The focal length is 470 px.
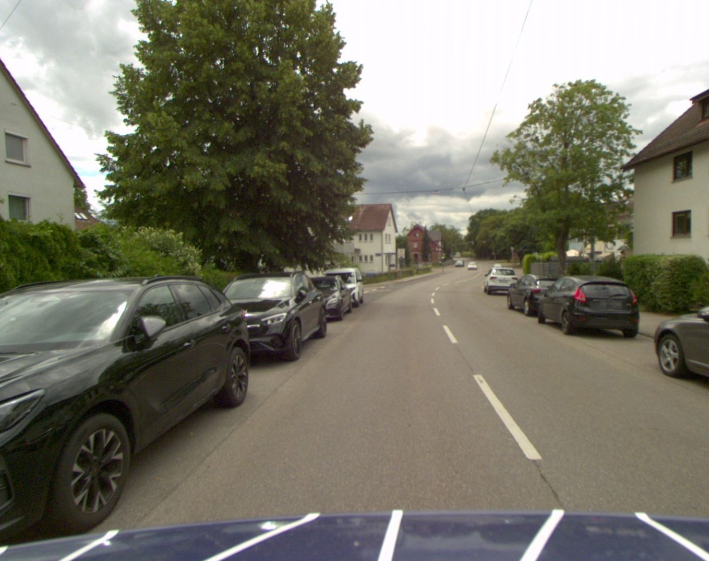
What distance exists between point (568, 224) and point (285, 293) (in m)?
22.5

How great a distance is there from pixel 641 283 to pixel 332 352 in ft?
41.7

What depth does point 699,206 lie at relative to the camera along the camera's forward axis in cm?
1987

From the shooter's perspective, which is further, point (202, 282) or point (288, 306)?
point (202, 282)

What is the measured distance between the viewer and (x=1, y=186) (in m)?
22.3

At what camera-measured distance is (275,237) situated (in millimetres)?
21327

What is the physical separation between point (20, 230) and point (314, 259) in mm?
12877

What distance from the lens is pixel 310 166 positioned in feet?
61.5

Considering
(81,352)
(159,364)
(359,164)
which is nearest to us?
(159,364)

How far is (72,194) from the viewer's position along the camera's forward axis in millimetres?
26472

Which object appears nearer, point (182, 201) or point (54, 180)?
point (182, 201)

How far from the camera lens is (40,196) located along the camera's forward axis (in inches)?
960

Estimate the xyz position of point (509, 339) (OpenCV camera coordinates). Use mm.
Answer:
(3790, 1416, 11133)

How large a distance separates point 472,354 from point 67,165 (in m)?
24.9

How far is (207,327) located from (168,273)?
308 inches

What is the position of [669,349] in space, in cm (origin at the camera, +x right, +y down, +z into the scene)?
(471, 103, 666)

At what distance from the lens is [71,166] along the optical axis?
85.2 ft

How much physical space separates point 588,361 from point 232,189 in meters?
16.0

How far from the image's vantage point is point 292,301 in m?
10.7

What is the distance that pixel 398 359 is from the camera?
880 centimetres

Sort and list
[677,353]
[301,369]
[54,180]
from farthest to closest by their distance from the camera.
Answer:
[54,180], [301,369], [677,353]

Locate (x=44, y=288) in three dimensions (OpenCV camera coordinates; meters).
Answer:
(-5.39, 0.14, 8.94)

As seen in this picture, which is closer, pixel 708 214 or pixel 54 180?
pixel 708 214
